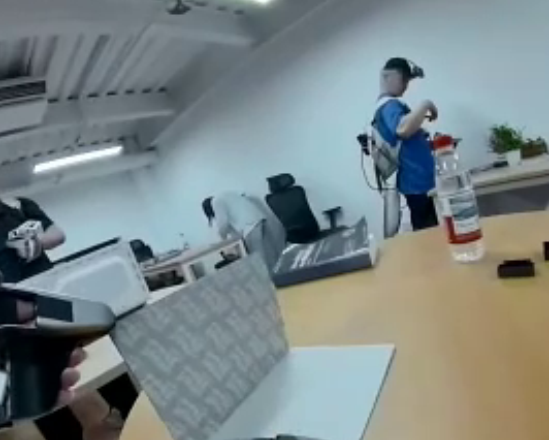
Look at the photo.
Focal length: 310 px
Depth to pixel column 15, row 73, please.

238.9 centimeters

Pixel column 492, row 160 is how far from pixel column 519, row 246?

219.2 centimeters

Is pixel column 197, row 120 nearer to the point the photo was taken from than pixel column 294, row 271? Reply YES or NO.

NO

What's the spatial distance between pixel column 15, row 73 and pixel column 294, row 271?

333.9 centimeters

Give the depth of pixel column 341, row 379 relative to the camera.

30.5 centimeters

